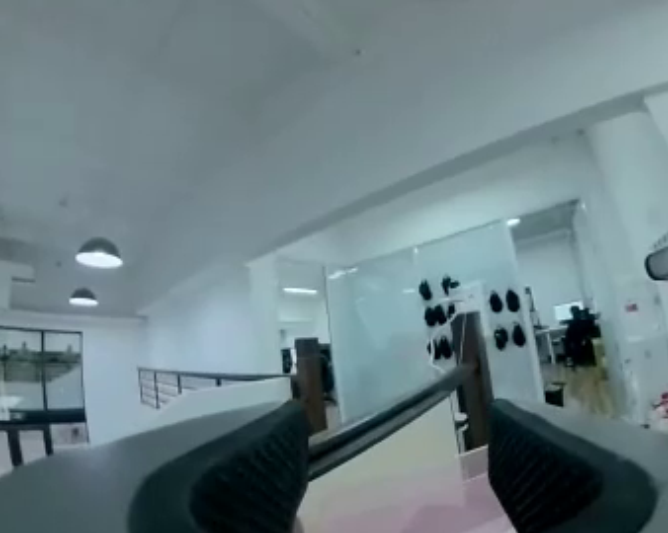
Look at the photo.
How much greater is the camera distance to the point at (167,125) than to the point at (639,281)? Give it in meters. 1.37 m.
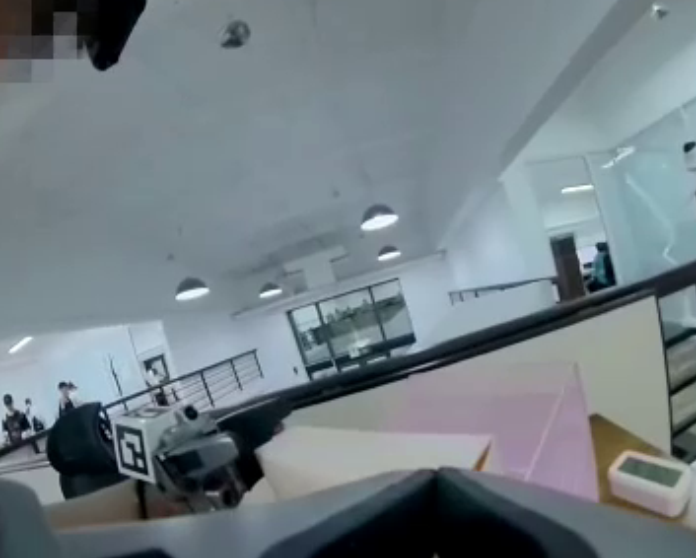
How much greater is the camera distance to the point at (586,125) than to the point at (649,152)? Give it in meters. 0.60 m.
